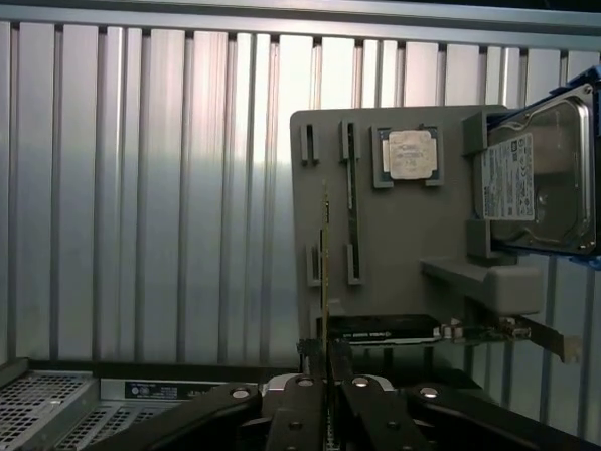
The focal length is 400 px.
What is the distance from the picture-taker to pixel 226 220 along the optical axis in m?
0.372

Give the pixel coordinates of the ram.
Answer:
(326,277)

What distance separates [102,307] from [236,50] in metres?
0.273

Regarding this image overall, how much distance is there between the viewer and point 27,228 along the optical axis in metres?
0.369

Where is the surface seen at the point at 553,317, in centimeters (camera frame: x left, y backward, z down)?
(-24.9, -38.3, 9.1)

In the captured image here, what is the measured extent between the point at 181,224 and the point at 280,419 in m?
0.307

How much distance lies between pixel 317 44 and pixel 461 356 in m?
0.332

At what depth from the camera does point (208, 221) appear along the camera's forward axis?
37.2cm

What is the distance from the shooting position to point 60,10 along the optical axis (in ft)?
1.209

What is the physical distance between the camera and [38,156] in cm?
36.9

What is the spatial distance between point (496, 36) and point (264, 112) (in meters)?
0.234

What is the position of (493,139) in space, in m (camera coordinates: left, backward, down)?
(-0.156, -0.318, -0.070)

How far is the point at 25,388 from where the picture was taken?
13.19 inches

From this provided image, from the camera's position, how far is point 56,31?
37.3 cm

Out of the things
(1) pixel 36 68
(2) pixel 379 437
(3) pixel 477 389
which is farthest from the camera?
(1) pixel 36 68

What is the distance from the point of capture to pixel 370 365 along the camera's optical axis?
0.377 meters

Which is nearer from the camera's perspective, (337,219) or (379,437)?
(379,437)
